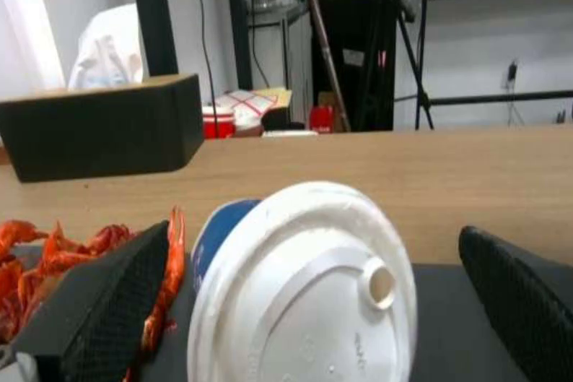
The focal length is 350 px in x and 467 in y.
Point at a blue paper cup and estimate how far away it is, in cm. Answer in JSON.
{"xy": [301, 326], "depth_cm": 12.1}
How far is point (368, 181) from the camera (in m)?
0.353
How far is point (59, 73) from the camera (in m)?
0.518
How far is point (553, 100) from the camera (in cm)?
221.7
